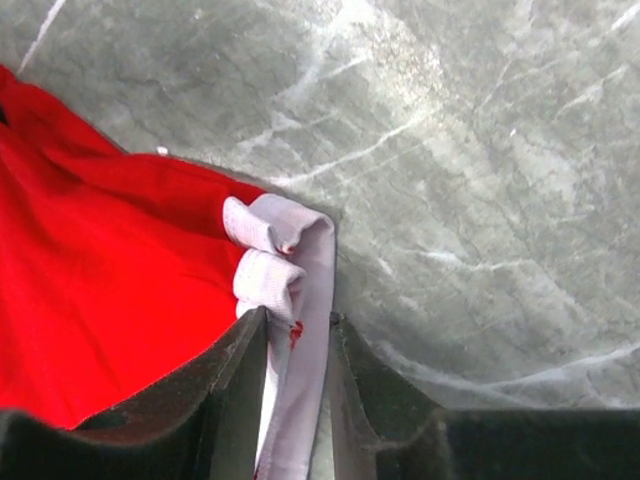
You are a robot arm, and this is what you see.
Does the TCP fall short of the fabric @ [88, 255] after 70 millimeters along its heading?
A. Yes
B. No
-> B
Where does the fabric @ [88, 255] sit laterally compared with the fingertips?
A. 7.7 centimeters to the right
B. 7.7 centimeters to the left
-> B
